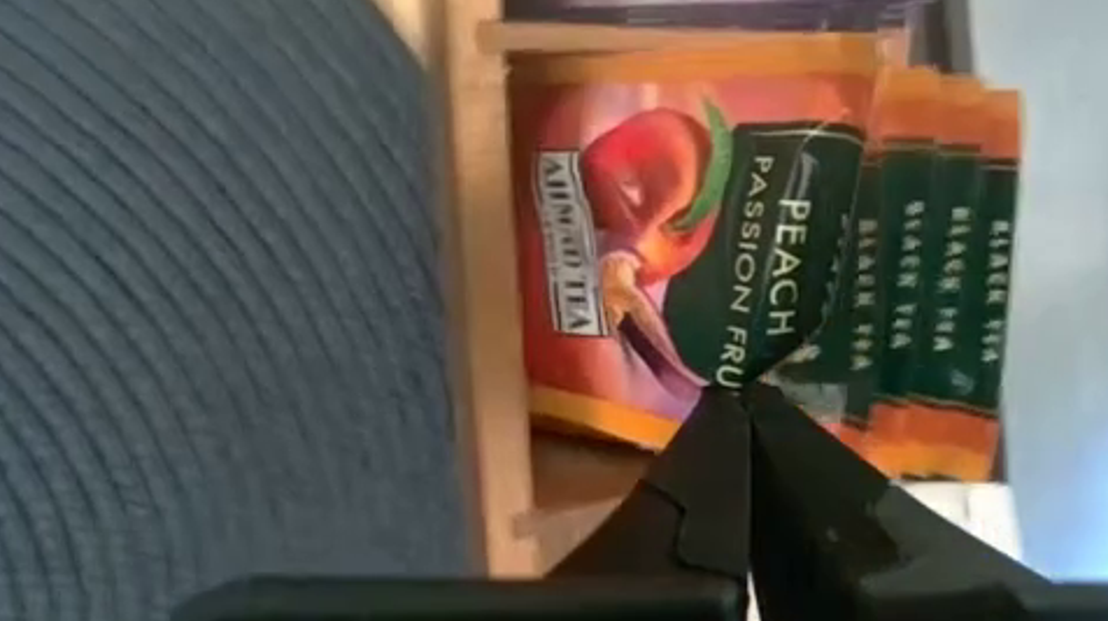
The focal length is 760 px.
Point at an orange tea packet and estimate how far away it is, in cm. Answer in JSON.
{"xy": [687, 150], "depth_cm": 11.5}
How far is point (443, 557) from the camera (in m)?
0.165
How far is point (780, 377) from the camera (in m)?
0.111
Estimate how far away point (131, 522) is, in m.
0.143
